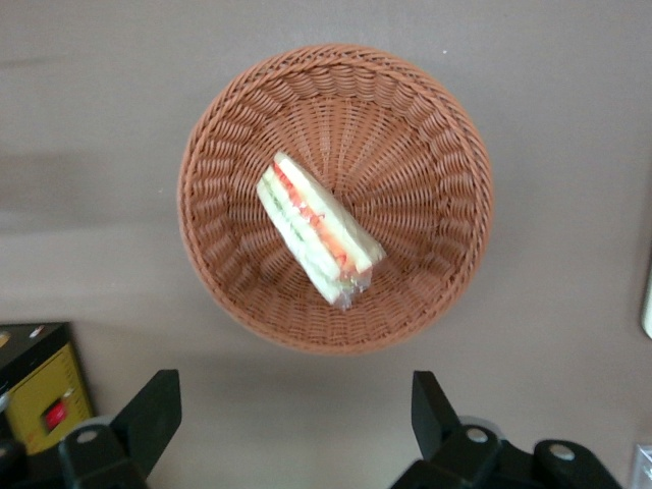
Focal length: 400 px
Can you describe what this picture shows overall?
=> A round brown woven basket sits on a plain grey surface with a wrapped sandwich inside it. Black gripper parts reach in from the bottom edge, and a yellow and black object with a red part is at the lower left.
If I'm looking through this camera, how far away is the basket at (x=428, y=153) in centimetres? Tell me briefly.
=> Depth: 38.7 cm.
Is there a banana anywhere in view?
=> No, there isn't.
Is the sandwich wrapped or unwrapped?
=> It is wrapped in clear plastic.
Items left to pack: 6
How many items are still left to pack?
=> 6 items
